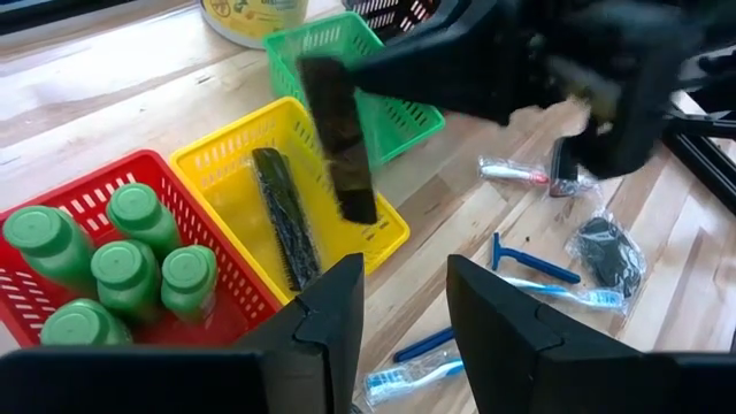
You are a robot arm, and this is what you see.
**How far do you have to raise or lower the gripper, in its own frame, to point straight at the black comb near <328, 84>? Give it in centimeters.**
Go 5.1 centimeters up.

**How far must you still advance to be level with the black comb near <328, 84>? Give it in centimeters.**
The black comb near <328, 84> is 8.9 centimeters ahead.

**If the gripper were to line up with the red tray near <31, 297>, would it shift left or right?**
Left, no doubt.

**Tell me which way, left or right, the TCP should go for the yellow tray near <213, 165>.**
I'd say left.

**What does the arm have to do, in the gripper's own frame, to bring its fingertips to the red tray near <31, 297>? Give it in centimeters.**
Go 21.9 centimeters left, 7.2 centimeters down and 9.8 centimeters forward.

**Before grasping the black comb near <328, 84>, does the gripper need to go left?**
Yes.

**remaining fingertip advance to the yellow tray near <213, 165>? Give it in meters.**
Estimated 0.190 meters.

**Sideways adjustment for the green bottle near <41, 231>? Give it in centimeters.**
Maybe 16.8 centimeters left.

